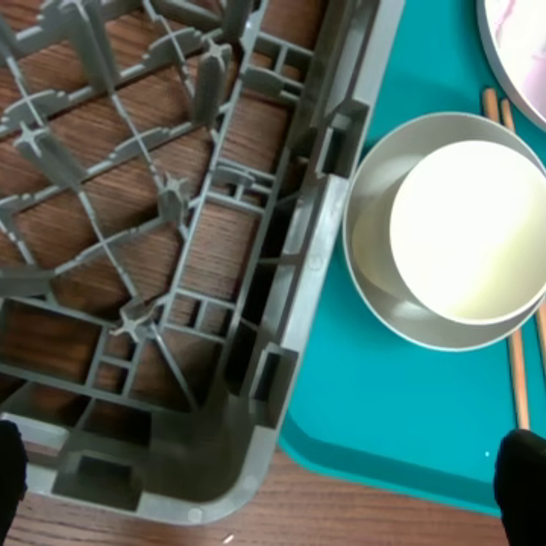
Is the white bowl at [466, 228] leftward or rightward of the gripper? Answer: right
Is the white bowl at [466, 228] beyond where the jaws end up after a 85 mm advance along their pointing direction? Answer yes or no. Answer: yes
